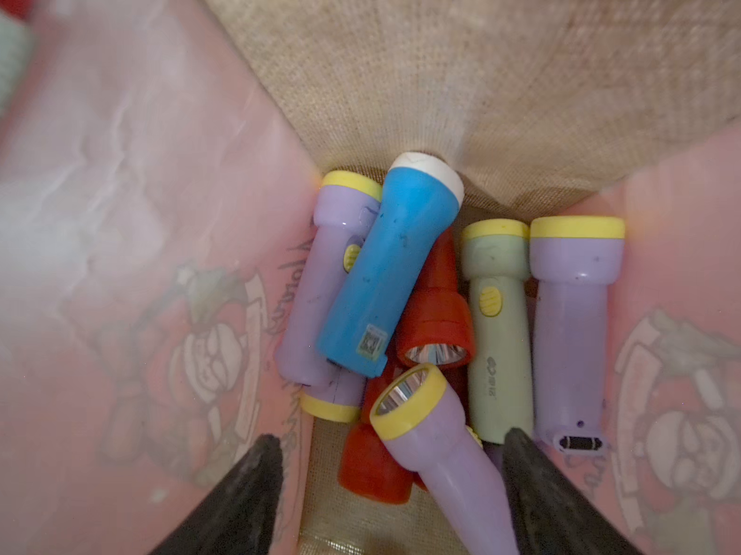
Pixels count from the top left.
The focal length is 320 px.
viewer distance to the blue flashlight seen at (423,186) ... 6.5 inches
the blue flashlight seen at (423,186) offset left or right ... right: 0.6 inches
